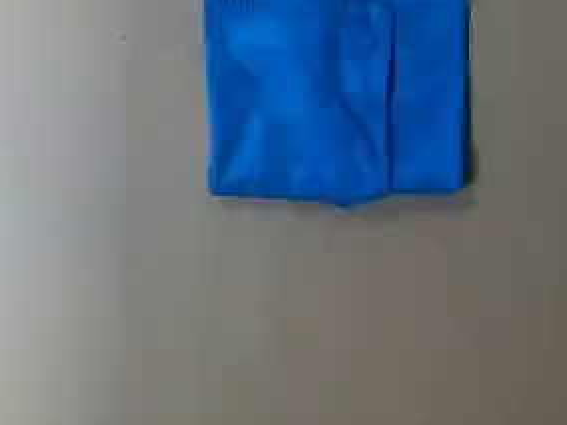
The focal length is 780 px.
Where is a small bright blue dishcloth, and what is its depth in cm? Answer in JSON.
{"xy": [337, 67], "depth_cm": 50.2}
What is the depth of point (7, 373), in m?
0.565
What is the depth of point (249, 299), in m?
0.546
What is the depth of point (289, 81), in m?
0.504
